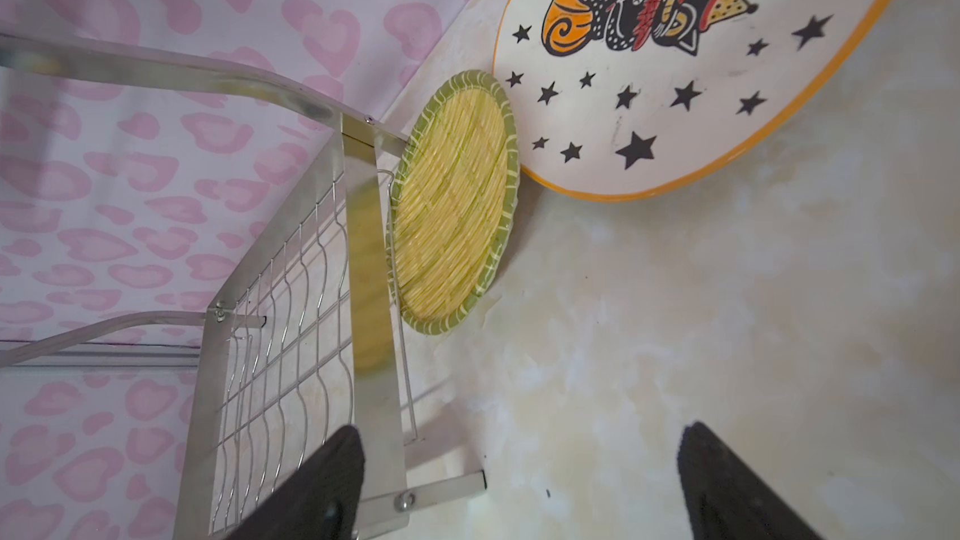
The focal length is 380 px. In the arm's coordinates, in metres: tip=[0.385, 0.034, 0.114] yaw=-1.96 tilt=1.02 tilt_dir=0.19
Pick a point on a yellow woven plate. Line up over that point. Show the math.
Yellow woven plate: pixel (458, 174)
Spot straight below the gripper: (677, 415)
Error right in the image ≈ -0.140 m
Error up in the image ≈ 0.152 m
Image right, in the arm's axes = (cos(yaw), sin(yaw)) = (cos(-1.96), sin(-1.96)) = (-0.379, -0.925)
Image up, in the arm's axes = (-sin(yaw), cos(yaw)) = (0.925, -0.379)
Move = error right × image right + error up × image up = -0.140 × (-0.379, -0.925) + 0.152 × (0.925, -0.379) = (0.194, 0.072) m
New position = tip + move = (0.385, 0.034) + (0.194, 0.072) = (0.579, 0.106) m
Length of the move = √(0.194² + 0.072²) = 0.207 m
Lined up already (within 0.02 m)? 0.207 ≥ 0.02, so no
